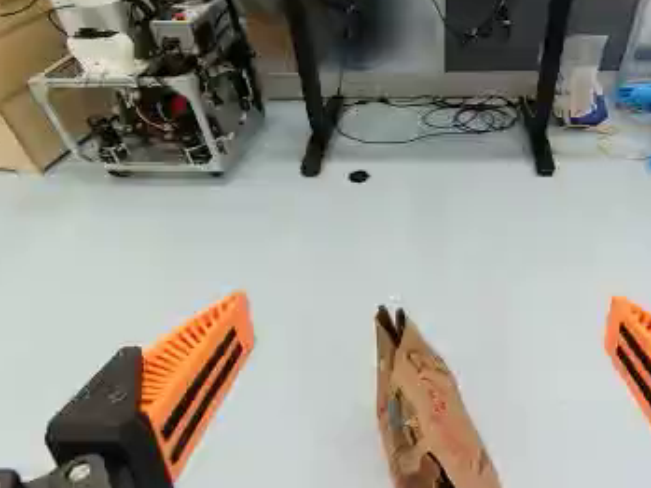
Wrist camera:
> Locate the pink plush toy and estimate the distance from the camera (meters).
This photo doesn't show any pink plush toy.
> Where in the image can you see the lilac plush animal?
I don't see any lilac plush animal in this image.
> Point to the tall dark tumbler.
I don't see any tall dark tumbler in this image.
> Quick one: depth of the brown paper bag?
0.71 m
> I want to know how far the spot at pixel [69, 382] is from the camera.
1.32 m
